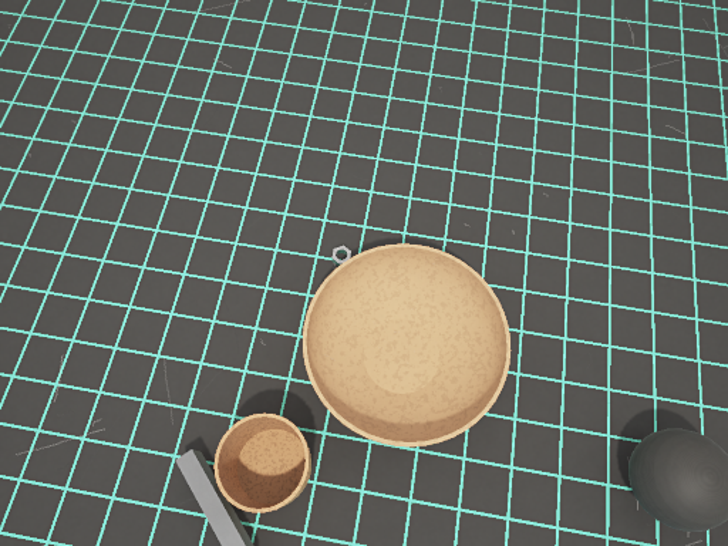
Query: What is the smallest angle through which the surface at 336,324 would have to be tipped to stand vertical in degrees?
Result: About 48 degrees
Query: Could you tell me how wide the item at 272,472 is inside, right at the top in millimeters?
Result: About 49 millimeters
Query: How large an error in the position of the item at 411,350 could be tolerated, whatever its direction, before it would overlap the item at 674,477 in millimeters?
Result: About 89 millimeters
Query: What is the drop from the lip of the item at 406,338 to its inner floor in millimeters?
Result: About 44 millimeters
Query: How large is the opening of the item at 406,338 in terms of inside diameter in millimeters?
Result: About 122 millimeters
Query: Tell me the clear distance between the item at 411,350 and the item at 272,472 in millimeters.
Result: About 20 millimeters
